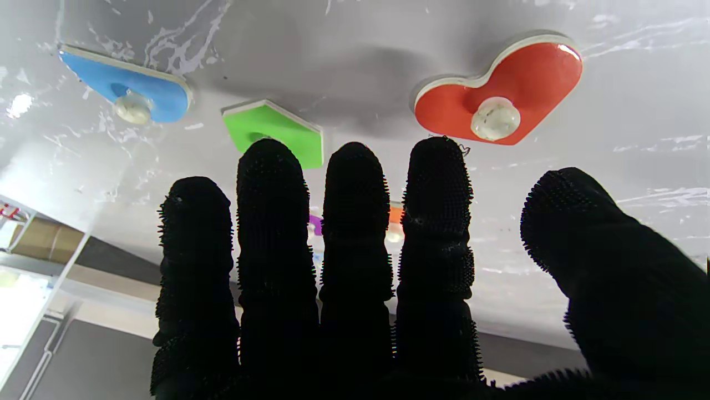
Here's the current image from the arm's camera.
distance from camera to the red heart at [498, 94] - 97 mm
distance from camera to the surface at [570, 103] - 97 mm
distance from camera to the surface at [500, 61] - 88 mm
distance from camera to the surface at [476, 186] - 150 mm
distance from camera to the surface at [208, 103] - 132 mm
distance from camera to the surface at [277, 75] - 110 mm
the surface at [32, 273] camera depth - 3465 mm
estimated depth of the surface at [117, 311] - 623 mm
